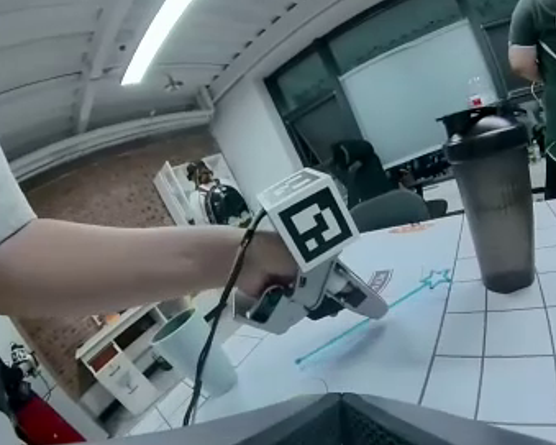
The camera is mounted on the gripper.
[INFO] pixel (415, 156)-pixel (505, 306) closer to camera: pixel (505, 306)
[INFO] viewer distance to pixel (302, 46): 2.78 m
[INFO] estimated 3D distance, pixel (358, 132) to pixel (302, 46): 1.25 m
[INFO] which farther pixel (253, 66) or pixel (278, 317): pixel (253, 66)
